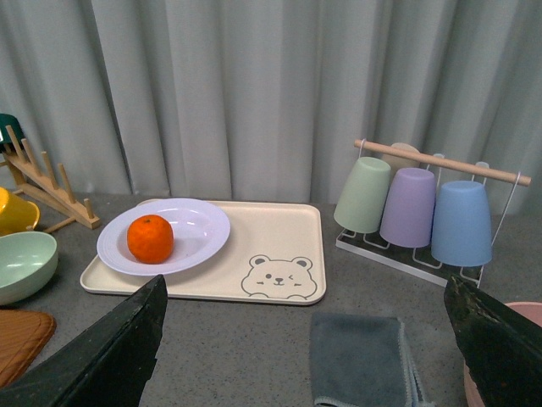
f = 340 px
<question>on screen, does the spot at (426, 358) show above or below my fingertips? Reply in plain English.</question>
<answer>In the picture, the spot at (426, 358) is below the fingertips.</answer>
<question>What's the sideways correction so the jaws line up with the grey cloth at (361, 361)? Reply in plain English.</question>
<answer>Roughly 3.8 in to the right for the grey cloth at (361, 361).</answer>
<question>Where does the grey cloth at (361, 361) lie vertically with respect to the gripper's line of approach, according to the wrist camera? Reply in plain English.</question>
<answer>Move 11.3 in down.</answer>
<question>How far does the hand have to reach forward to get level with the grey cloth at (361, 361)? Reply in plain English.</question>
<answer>Approx. 7.0 in.</answer>
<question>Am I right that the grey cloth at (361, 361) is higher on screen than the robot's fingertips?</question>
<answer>No.</answer>
